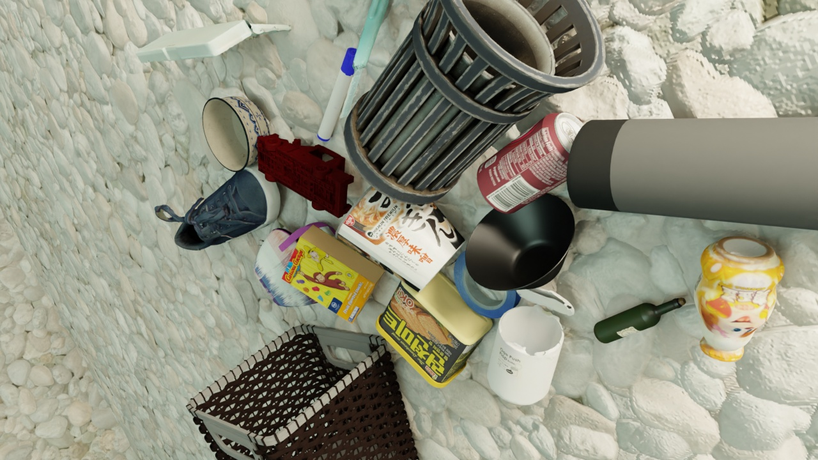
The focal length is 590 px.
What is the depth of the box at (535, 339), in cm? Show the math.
Edge pixels: (544, 289), (509, 402)
True size ≈ 13.6 cm
Size in the image = sqrt((544 - 509)^2 + (402 - 289)^2) = 118 px
Distance = focal length * true size / size in the image = 590 * 13.6 / 118 = 68.0 cm
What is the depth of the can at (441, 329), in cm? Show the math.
Edge pixels: (395, 289), (468, 359)
True size ≈ 13.4 cm
Size in the image = sqrt((468 - 395)^2 + (359 - 289)^2) = 101 px
Distance = focal length * true size / size in the image = 590 * 13.4 / 101 = 78.3 cm
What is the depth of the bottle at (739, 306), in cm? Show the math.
Edge pixels: (750, 237), (719, 360)
True size ≈ 11.1 cm
Size in the image = sqrt((750 - 719)^2 + (360 - 237)^2) = 127 px
Distance = focal length * true size / size in the image = 590 * 11.1 / 127 = 51.6 cm
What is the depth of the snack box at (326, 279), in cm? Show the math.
Edge pixels: (283, 241), (368, 298)
True size ≈ 15.0 cm
Size in the image = sqrt((368 - 283)^2 + (298 - 241)^2) = 102 px
Distance = focal length * true size / size in the image = 590 * 15.0 / 102 = 86.8 cm
